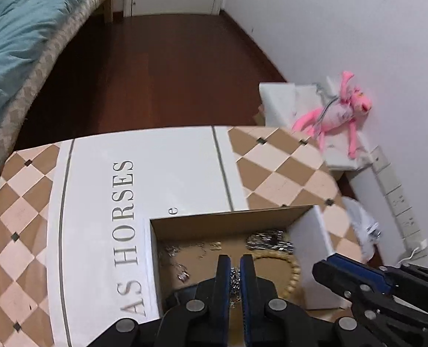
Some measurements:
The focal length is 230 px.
Relative to the camera, the spot at pixel (240, 70) is deeper than the spot at pixel (155, 237) by 108.4 centimetres.
Out of the spot at pixel (386, 82) and the spot at pixel (171, 146), closest to the camera is the spot at pixel (171, 146).
From the spot at pixel (354, 101) to the spot at pixel (240, 70) it is 81.1 centimetres.
A straight line from the spot at pixel (386, 82) to the spot at pixel (330, 55) would be 32.0 centimetres long.
The image puts the spot at pixel (354, 101) at a depth of 66.8 centimetres.
As for the spot at pixel (330, 55) and the spot at pixel (223, 177), the farther away is the spot at pixel (330, 55).
From the spot at pixel (171, 146) to the spot at pixel (155, 237) it is 15.0 centimetres.
